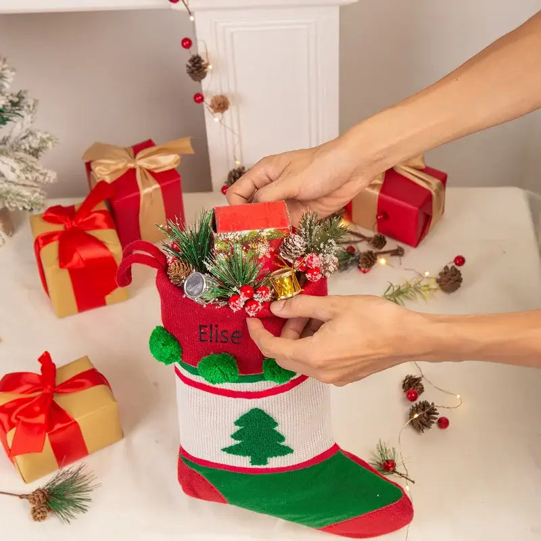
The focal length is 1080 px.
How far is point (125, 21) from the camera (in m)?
1.543
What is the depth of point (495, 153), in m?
1.721
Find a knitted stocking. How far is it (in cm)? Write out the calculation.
Location: (261, 423)
Edges: (121, 265), (364, 537)
Span in the image = sqrt((364 - 121)**2 + (537 - 265)**2) = 365 px
True span ~ 38.6 cm
Depth = focal length * true span / span in the image = 1080 * 38.6 / 365 = 114.2 cm
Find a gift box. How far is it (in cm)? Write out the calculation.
Location: (78, 253)
Edges: (77, 205), (80, 310)
Span in the image = sqrt((80 - 77)**2 + (310 - 205)**2) = 105 px
True span ~ 13.2 cm
Depth = focal length * true span / span in the image = 1080 * 13.2 / 105 = 135.8 cm
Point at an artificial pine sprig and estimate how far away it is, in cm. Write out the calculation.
Location: (231, 274)
Edges: (201, 296), (257, 257)
Span in the image = sqrt((257 - 201)**2 + (296 - 257)**2) = 68 px
True span ~ 6.6 cm
Depth = focal length * true span / span in the image = 1080 * 6.6 / 68 = 104.8 cm
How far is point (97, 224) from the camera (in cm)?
136.9
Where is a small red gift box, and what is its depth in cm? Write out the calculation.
Location: (140, 184)
Edges: (126, 148), (161, 239)
Span in the image = sqrt((161 - 126)**2 + (239 - 148)**2) = 97 px
True span ~ 12.9 cm
Depth = focal length * true span / span in the image = 1080 * 12.9 / 97 = 143.6 cm
